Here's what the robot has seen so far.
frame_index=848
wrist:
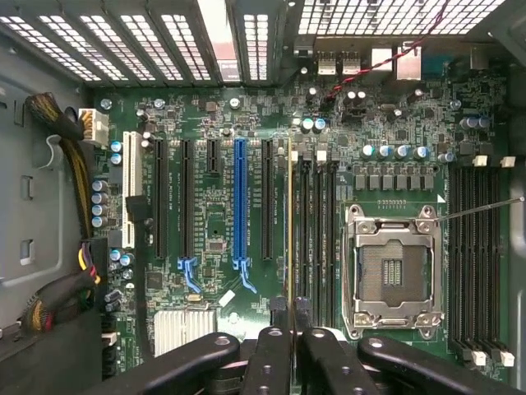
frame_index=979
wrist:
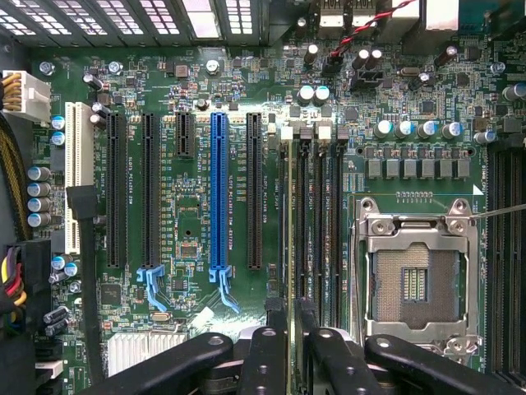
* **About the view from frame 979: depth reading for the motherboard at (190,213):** 7.7 in
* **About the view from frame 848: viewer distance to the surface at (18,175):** 7.4 in
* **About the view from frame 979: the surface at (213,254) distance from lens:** 7.4 in
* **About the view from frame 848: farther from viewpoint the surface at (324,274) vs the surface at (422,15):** the surface at (324,274)
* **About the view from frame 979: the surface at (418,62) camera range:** 7.6 in
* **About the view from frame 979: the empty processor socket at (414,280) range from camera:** 7.6 in
